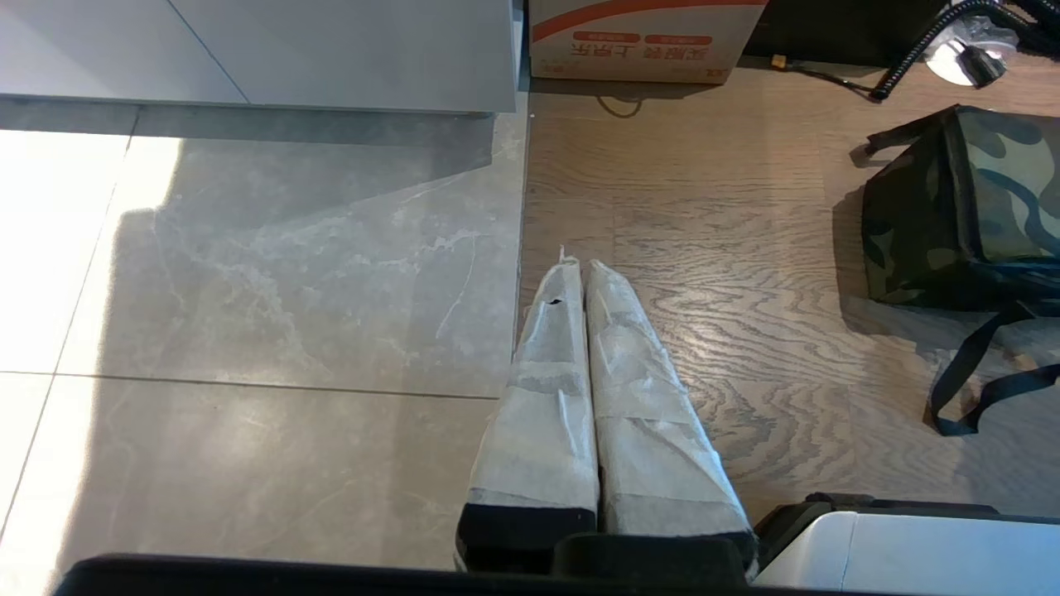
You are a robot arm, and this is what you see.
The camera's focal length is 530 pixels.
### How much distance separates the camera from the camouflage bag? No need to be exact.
The camouflage bag sits about 56 cm away.

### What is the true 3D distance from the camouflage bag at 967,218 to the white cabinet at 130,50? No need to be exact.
I'd say 95 cm.

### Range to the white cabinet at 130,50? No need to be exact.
61 cm or so.

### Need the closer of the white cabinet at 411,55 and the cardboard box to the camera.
The white cabinet is closer to the camera.

